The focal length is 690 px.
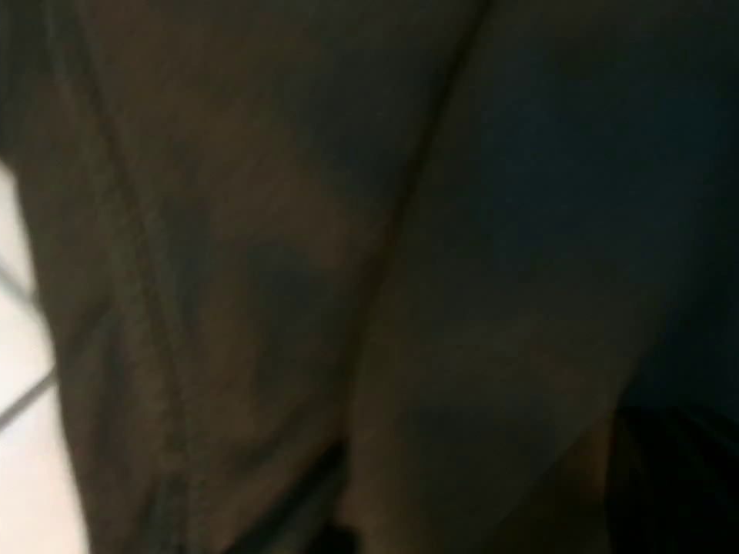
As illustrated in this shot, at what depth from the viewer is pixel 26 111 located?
0.125 meters

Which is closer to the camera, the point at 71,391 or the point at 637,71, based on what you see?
the point at 637,71

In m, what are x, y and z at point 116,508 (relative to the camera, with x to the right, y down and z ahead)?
(-0.047, 0.044, 0.133)

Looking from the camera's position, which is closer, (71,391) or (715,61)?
(715,61)

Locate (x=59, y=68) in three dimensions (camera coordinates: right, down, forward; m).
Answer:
(-0.053, -0.036, 0.121)

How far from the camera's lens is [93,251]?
126 millimetres

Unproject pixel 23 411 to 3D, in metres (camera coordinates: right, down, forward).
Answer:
(-0.065, 0.025, 0.134)

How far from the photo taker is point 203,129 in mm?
119

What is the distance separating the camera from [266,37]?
114 millimetres

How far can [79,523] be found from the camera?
0.137 m

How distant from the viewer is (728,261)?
0.368 ft

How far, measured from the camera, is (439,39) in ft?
0.377

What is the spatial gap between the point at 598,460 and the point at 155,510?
8.0cm

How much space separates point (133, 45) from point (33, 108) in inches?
0.91

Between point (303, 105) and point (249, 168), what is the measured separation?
0.014m

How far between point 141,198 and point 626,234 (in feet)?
0.270

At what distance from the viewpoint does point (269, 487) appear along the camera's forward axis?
0.126 meters

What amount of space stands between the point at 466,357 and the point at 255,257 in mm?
40

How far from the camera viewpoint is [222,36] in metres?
0.115

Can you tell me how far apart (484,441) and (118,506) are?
0.230 feet
